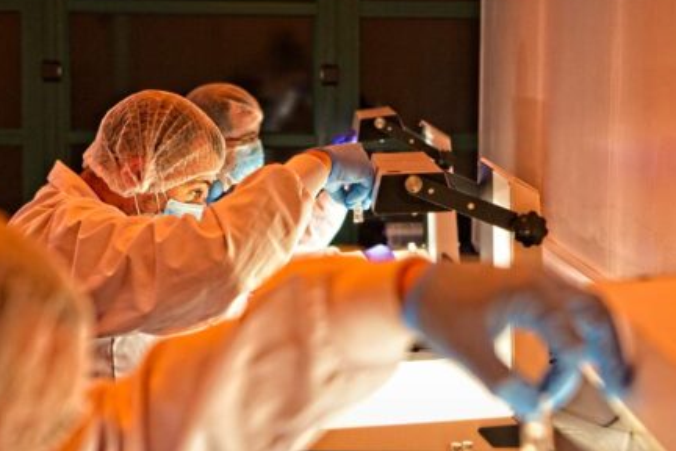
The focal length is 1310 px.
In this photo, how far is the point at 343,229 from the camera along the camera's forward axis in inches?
186

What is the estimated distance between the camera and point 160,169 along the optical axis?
8.12 feet

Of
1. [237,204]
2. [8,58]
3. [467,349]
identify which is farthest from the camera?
[8,58]

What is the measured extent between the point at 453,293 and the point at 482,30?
3681mm

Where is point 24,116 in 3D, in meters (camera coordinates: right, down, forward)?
(-1.10, -0.38, 4.62)

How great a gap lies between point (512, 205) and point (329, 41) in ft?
8.79

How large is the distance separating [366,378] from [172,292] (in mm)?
1206

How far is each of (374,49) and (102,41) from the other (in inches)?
38.2

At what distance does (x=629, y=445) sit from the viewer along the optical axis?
201 cm

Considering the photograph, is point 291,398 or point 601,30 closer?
point 291,398

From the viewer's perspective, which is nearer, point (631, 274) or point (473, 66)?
point (631, 274)

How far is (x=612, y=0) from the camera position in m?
2.35

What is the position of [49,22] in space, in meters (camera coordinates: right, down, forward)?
(-1.00, -0.70, 4.58)

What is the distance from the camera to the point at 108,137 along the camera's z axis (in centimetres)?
247

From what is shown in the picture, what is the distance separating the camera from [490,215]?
1975 millimetres

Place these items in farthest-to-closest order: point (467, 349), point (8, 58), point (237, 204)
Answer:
point (8, 58)
point (237, 204)
point (467, 349)

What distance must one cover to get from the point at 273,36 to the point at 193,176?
2281 millimetres

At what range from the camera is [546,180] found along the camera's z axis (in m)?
3.03

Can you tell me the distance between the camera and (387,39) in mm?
4732

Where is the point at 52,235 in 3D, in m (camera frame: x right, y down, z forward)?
(-0.49, 0.02, 2.25)

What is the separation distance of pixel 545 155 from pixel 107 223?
1.22 m

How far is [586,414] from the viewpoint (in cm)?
215
